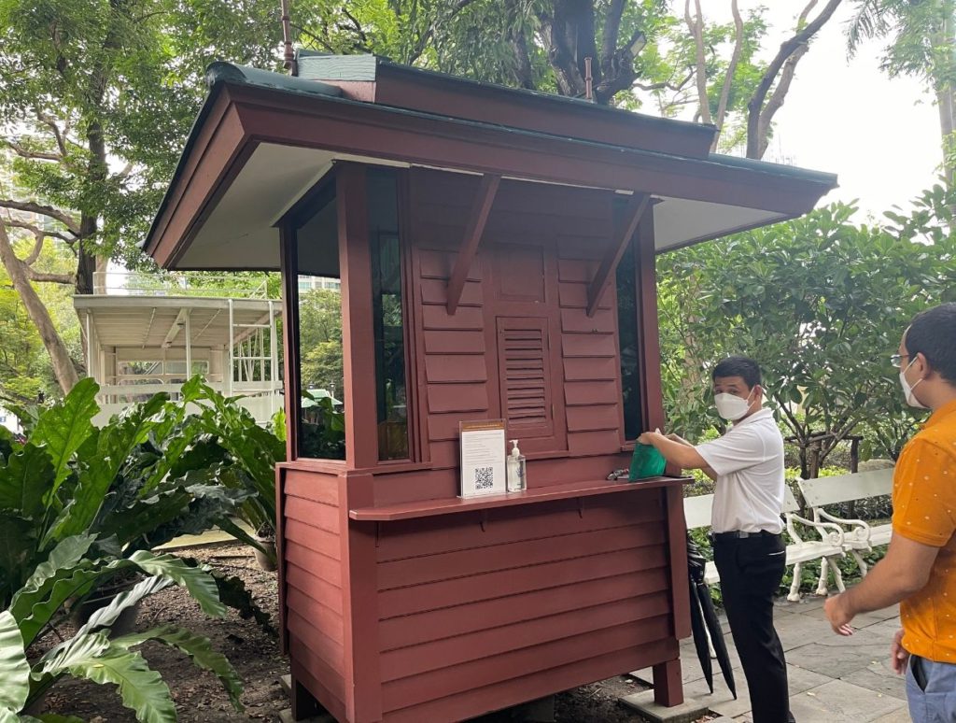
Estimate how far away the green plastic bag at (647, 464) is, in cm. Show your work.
Edge pixels: (639, 442), (639, 480)
Real size ~ 19.9 cm
Apparent size = 480 - 442 = 38 px
Focal length ~ 690 px
Distance from the camera = focal length * real size / apparent size = 690 * 19.9 / 38 = 361.3 cm
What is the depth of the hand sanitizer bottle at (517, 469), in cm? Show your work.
Edge pixels: (515, 439), (516, 492)
Real size ~ 25.7 cm
Apparent size = sqrt((516 - 515)**2 + (492 - 439)**2) = 53 px
Distance from the camera = focal length * real size / apparent size = 690 * 25.7 / 53 = 334.6 cm
